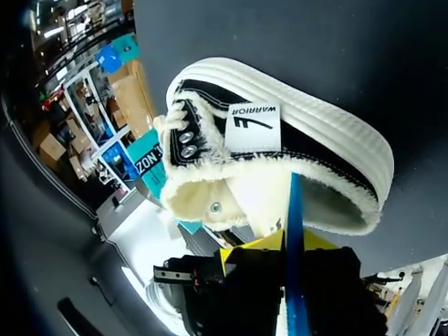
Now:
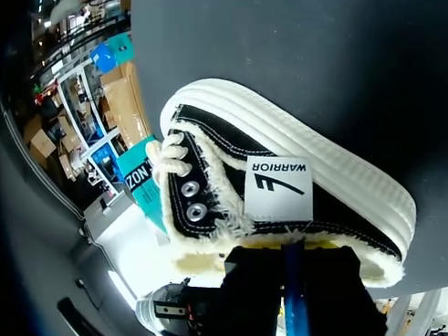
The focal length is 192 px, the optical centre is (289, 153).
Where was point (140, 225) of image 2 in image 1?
[153, 220]
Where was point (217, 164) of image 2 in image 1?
[208, 116]
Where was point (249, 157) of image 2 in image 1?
[231, 106]
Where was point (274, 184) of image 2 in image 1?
[248, 123]
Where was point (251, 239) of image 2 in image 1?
[227, 165]
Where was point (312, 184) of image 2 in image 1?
[280, 121]
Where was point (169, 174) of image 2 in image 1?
[171, 130]
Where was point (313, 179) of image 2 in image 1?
[281, 117]
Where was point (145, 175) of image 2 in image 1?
[154, 160]
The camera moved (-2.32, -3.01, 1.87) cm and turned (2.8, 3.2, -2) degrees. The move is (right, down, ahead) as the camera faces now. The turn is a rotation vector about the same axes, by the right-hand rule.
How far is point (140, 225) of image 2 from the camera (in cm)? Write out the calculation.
Same point in image 1: (153, 220)
Lens distortion: too large to triangulate
Depth ≈ 256.8 cm
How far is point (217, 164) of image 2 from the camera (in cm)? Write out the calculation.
Same point in image 1: (208, 116)
Lens distortion: too large to triangulate
Depth ≈ 11.2 cm
